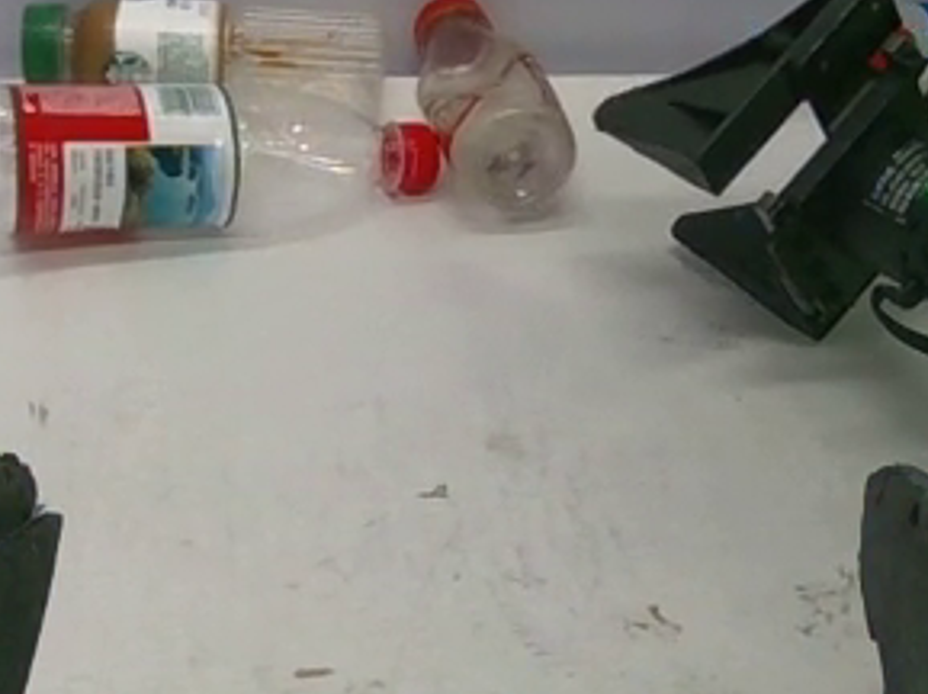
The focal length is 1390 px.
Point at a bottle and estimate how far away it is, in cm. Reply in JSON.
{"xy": [486, 94], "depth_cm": 64.1}
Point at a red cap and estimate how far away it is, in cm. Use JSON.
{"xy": [412, 149], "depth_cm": 64.1}
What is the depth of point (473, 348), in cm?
59.3
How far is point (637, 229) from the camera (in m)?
0.668
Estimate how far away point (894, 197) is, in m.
0.520
